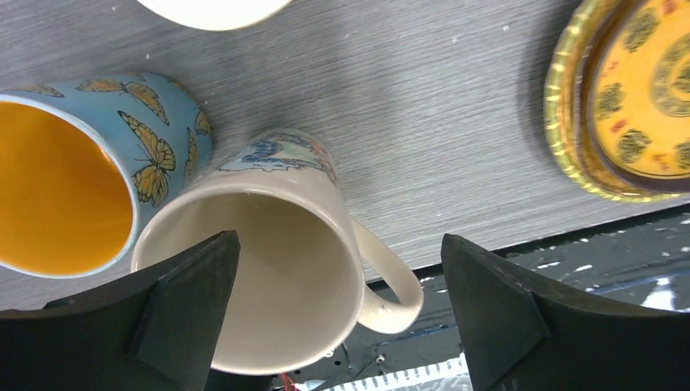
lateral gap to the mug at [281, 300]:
Left: 0.03 m.
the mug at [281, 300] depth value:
0.19 m.
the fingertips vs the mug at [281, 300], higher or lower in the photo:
Higher.
